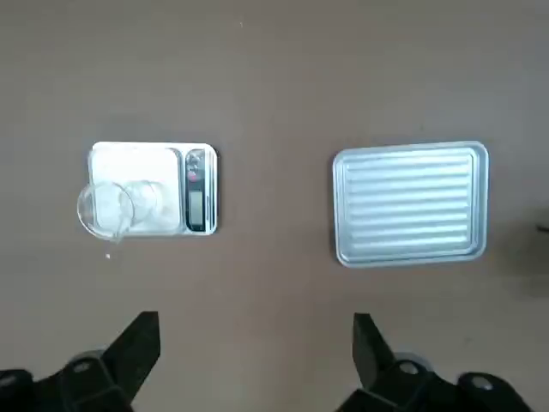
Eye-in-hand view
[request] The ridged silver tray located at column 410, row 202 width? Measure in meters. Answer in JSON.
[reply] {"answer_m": 0.258}
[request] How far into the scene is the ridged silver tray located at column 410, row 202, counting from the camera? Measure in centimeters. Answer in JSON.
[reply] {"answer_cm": 56.4}
